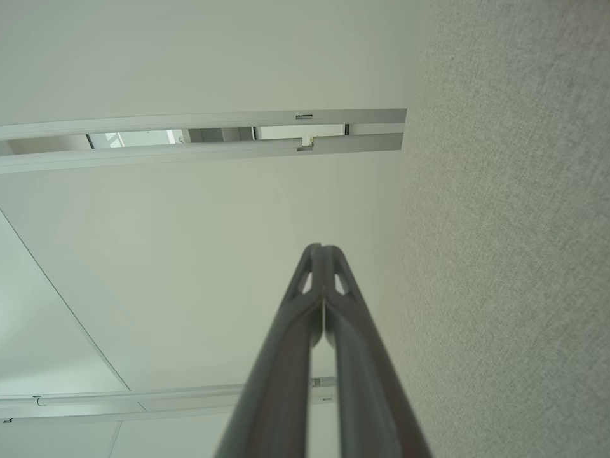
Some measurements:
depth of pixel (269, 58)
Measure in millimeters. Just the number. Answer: 604
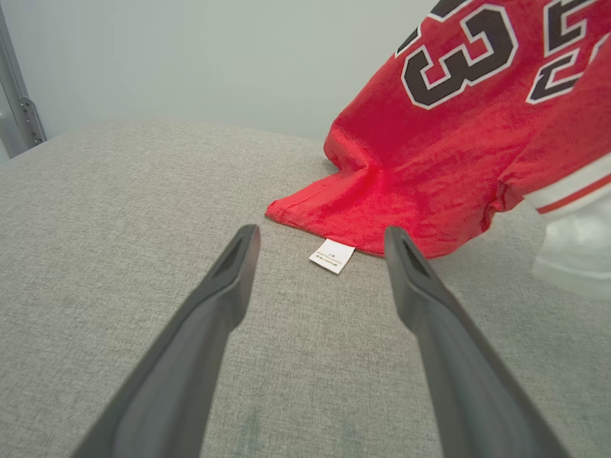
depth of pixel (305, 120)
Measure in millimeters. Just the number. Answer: 718
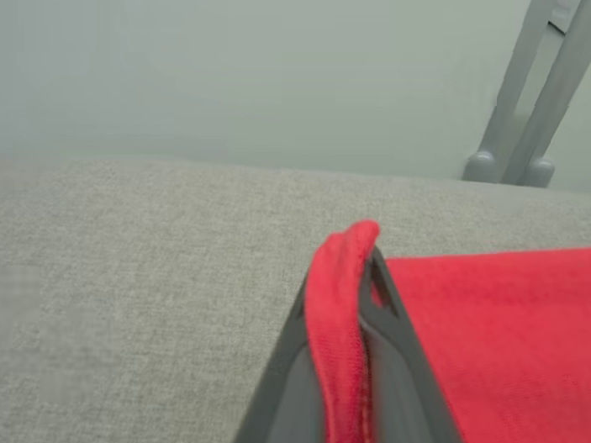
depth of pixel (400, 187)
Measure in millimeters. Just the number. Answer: 273
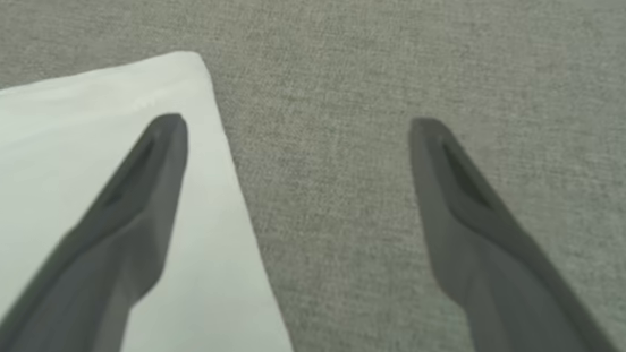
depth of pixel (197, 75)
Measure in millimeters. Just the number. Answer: 172
